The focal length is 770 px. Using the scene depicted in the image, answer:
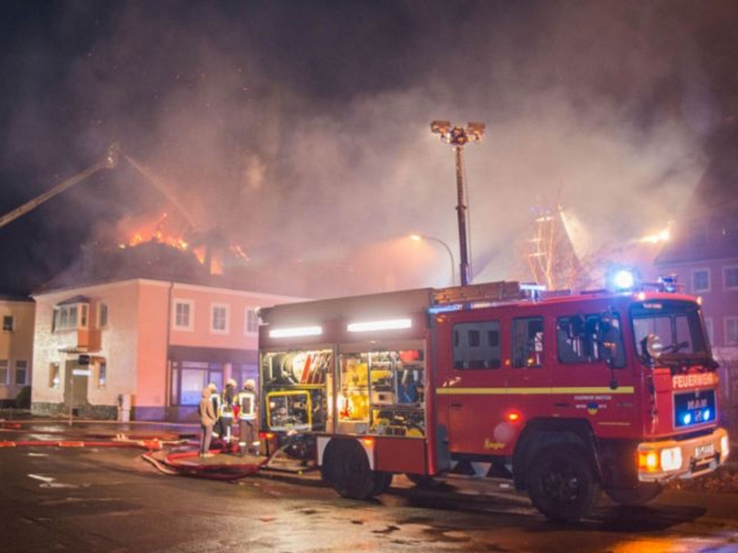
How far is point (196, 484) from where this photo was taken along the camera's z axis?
12.8 meters

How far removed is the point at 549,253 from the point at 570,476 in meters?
22.0

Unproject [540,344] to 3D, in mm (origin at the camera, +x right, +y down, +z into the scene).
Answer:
(2154, 856, 9688)

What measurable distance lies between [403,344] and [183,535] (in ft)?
13.3

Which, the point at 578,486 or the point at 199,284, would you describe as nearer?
the point at 578,486

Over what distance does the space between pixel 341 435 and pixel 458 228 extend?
22.6 feet

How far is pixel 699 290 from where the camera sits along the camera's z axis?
128ft

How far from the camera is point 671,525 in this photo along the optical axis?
8.92m

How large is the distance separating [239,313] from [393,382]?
95.7ft

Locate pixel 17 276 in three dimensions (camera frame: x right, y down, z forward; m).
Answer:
(-26.81, -0.01, 58.91)

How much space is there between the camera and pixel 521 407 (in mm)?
9664

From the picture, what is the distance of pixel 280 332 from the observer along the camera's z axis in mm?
13023

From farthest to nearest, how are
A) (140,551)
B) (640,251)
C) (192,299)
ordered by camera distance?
(640,251) → (192,299) → (140,551)

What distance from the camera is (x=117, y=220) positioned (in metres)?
53.9

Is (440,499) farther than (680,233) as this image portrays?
No

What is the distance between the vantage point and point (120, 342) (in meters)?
36.0

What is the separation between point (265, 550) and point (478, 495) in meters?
4.91

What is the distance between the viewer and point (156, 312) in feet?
118

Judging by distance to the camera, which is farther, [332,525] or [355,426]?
[355,426]

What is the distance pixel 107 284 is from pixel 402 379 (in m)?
29.1

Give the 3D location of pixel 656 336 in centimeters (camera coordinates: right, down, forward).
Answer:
(327, 68, 880)

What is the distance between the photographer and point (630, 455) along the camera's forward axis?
8.68 meters

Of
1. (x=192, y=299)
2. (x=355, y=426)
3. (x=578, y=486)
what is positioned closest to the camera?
(x=578, y=486)
